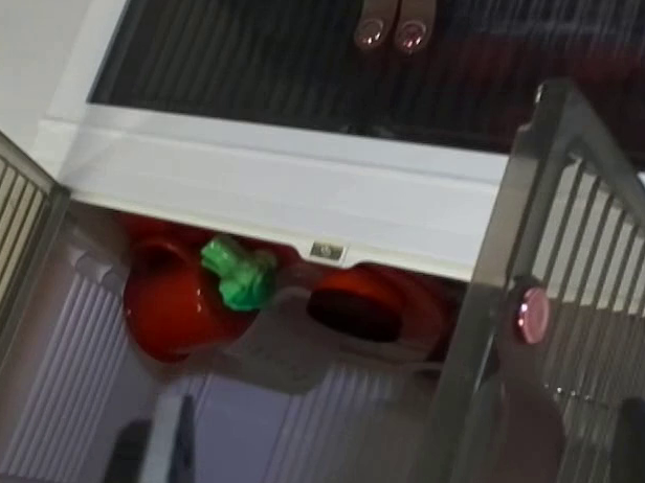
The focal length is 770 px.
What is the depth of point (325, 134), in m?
0.443
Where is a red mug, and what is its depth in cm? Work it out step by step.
Location: (178, 317)
Endpoints: (132, 259), (210, 344)
Size in the image = √((210 - 132)² + (344 - 259)²) = 115 px
True size ≈ 9.6 cm
Distance from the camera = focal length × true size / size in the image = 770 × 9.6 / 115 = 64.3 cm
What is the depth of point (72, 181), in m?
0.507
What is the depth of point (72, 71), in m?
0.532
